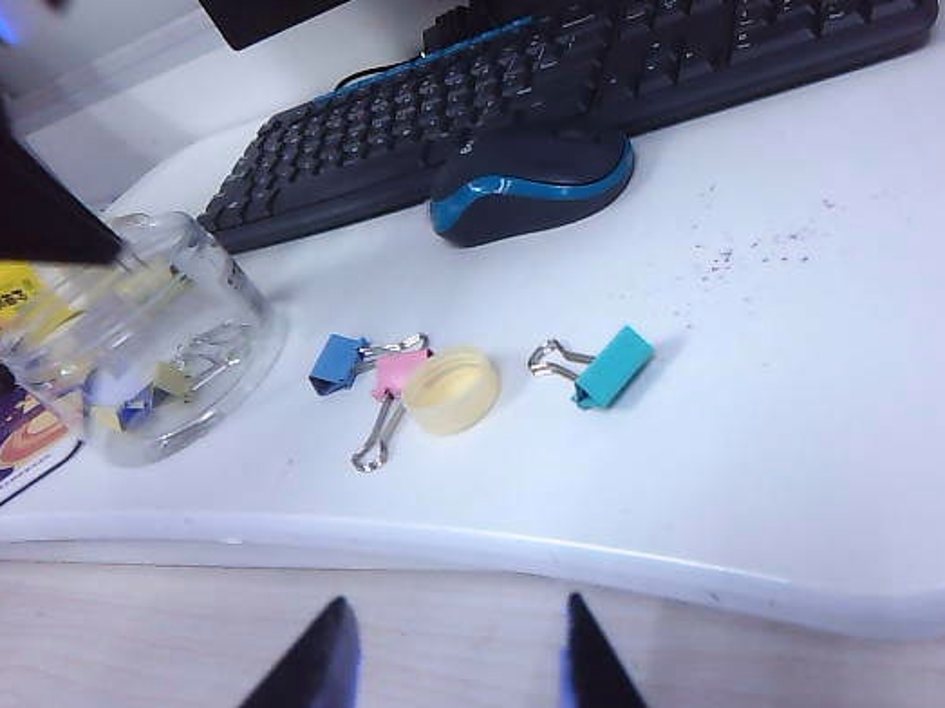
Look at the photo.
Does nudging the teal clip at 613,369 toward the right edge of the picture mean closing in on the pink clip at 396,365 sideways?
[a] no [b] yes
[a] no
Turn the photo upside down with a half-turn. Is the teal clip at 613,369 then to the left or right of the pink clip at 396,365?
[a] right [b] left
[b] left
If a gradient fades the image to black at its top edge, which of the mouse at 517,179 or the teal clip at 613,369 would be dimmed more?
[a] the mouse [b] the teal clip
[a] the mouse
